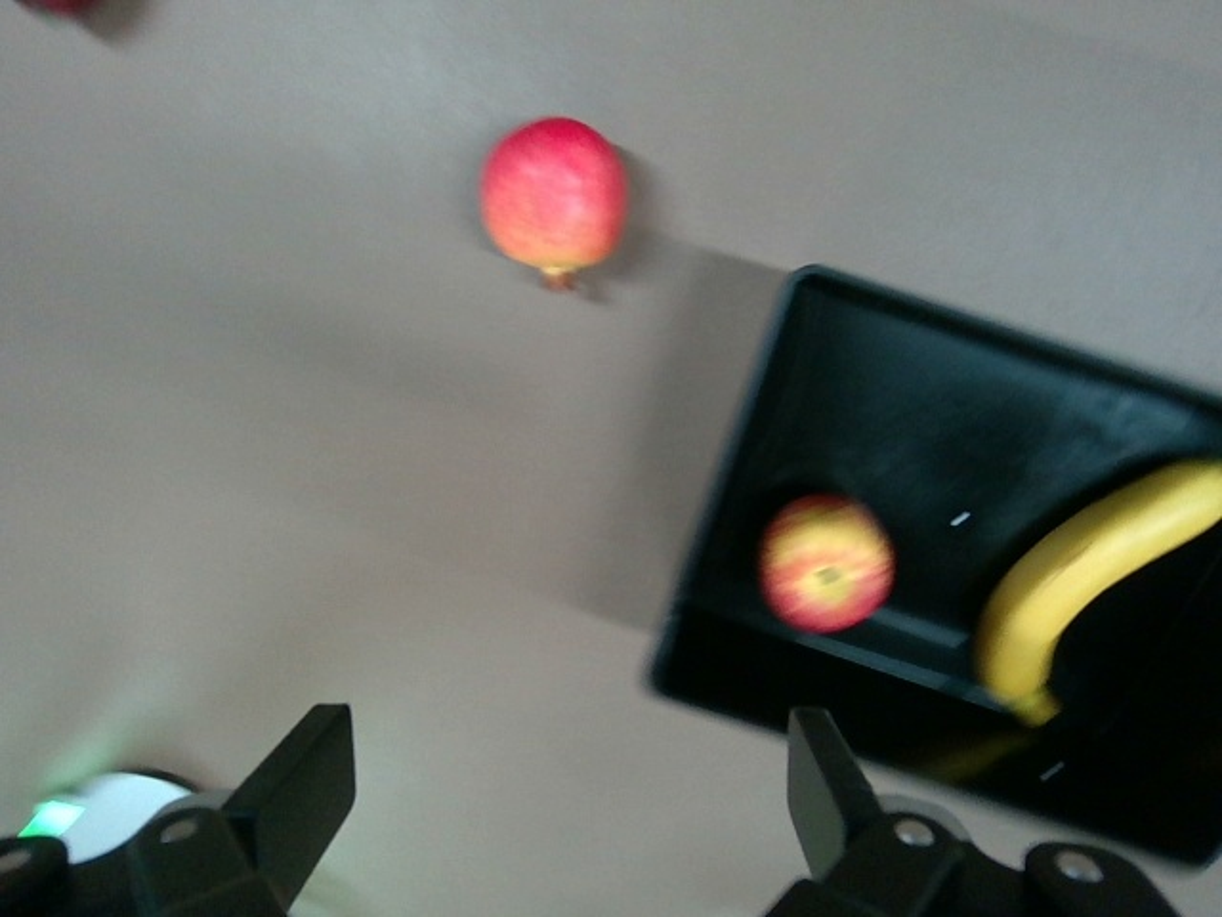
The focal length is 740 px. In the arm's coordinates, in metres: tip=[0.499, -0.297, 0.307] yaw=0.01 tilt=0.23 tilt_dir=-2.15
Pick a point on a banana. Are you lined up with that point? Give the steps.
Banana: pixel (1142, 520)
Spot straight below the gripper: (664, 428)
Gap right in the image ~ 0.268 m
Gap up in the image ~ -0.041 m
Image right, in the arm's axes = (cos(yaw), sin(yaw)) = (cos(0.01), sin(0.01)) = (1.000, 0.010)
Image up, in the arm's axes = (-sin(yaw), cos(yaw)) = (-0.010, 1.000)
Move = gap right * image right + gap up * image up = 0.268 * (1.000, 0.010) + (-0.041) * (-0.010, 1.000) = (0.268, -0.038) m
New position = tip + move = (0.499, -0.297) + (0.268, -0.038) = (0.767, -0.335) m
Length of the move = sqrt(0.268**2 + (-0.038)**2) = 0.271 m
Lined up (within 0.02 m)? 0.271 >= 0.02, so no
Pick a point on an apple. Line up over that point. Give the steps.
Apple: pixel (825, 549)
Spot straight below the gripper: (664, 428)
Gap right in the image ~ 0.092 m
Gap up in the image ~ -0.049 m
Image right, in the arm's axes = (cos(yaw), sin(yaw)) = (cos(0.01), sin(0.01)) = (1.000, 0.010)
Image up, in the arm's axes = (-sin(yaw), cos(yaw)) = (-0.010, 1.000)
Move = gap right * image right + gap up * image up = 0.092 * (1.000, 0.010) + (-0.049) * (-0.010, 1.000) = (0.092, -0.048) m
New position = tip + move = (0.499, -0.297) + (0.092, -0.048) = (0.591, -0.345) m
Length of the move = sqrt(0.092**2 + (-0.048)**2) = 0.104 m
Lined up before moving (within 0.02 m)? 0.104 >= 0.02, so no
